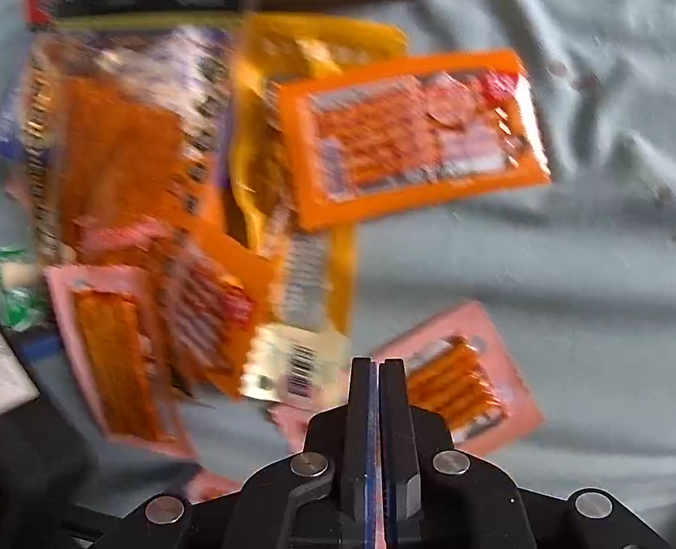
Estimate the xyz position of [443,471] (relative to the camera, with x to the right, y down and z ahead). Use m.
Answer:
(0.017, 0.033, 0.073)

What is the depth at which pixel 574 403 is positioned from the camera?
7.51 inches

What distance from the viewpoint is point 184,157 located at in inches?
7.71

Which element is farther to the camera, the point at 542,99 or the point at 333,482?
the point at 542,99

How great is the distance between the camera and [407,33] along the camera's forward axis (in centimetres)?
20.8

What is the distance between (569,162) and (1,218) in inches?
13.95

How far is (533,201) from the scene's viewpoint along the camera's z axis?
0.638 feet

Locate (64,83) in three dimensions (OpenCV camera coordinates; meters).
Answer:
(-0.143, -0.094, 0.199)

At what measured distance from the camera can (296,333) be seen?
0.721ft

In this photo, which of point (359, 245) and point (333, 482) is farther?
point (359, 245)

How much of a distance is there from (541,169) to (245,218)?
0.134m

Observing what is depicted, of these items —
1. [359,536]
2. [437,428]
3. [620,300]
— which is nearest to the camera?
[359,536]

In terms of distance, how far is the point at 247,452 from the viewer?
227 mm

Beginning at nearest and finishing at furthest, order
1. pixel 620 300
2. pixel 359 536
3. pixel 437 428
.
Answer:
pixel 359 536 < pixel 437 428 < pixel 620 300

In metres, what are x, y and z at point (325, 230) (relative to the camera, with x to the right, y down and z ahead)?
(-0.005, -0.020, 0.213)

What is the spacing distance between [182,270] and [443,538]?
168mm

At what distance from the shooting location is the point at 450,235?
0.204 meters

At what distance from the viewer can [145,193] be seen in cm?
20.1

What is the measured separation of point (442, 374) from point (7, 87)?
360 mm

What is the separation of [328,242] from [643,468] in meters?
0.189

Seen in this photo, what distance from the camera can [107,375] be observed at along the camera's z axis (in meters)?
0.225

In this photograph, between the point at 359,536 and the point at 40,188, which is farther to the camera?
the point at 40,188

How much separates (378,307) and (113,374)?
5.55 inches
